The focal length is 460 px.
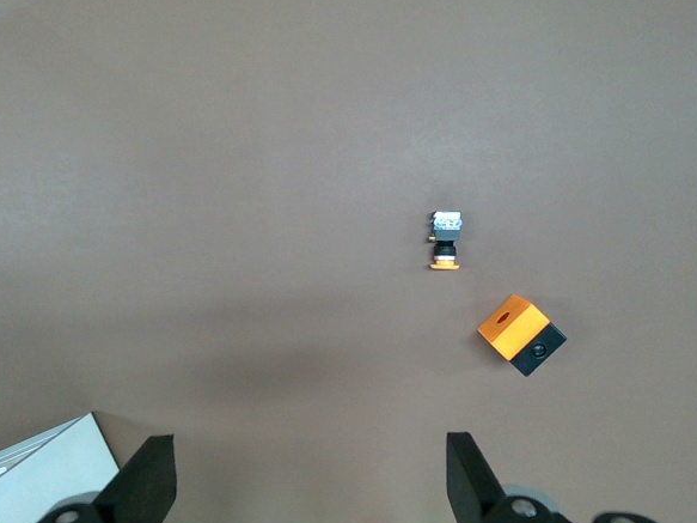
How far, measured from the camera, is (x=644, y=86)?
2.000 feet

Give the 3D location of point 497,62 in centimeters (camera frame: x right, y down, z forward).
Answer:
(19.6, -26.0, 61.4)

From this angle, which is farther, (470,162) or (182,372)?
(182,372)

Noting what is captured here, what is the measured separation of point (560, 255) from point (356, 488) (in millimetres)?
449

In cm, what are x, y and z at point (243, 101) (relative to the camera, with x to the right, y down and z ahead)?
(-14.3, -21.8, 63.2)

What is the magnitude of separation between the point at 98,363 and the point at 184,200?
0.279m

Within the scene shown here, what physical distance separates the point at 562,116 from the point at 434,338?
13.48 inches

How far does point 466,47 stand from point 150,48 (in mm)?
426

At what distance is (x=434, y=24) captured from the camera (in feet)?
2.006

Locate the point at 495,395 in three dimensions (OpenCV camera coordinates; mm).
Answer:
(211, 192, 661)

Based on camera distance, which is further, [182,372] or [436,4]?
[182,372]

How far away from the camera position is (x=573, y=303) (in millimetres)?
642

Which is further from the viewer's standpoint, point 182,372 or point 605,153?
point 182,372

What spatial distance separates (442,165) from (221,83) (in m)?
0.321

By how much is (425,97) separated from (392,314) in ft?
0.974

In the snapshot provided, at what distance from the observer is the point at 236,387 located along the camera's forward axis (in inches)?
26.54

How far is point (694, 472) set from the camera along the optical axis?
661 millimetres

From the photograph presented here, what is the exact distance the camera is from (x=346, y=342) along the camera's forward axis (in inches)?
26.03

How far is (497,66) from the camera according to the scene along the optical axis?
61.4cm

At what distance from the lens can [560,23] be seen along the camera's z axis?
60.5 cm

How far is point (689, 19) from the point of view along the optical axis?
0.599 m
